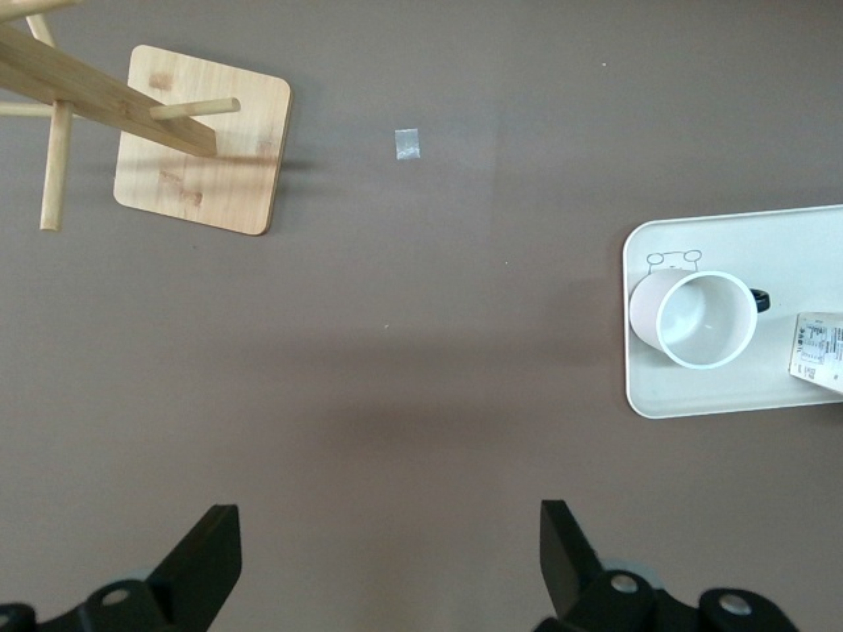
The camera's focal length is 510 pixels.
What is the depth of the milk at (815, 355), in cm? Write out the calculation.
True span ≈ 7.8 cm
Opposite edges: (815, 312), (815, 383)
Span in pixels = 383 − 312 = 71 px
Distance from the camera = focal length × true span ÷ span in pixels = 510 × 7.8 ÷ 71 = 56.0 cm
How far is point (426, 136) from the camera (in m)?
0.528
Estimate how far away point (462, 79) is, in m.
0.520
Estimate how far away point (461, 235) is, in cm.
54.5
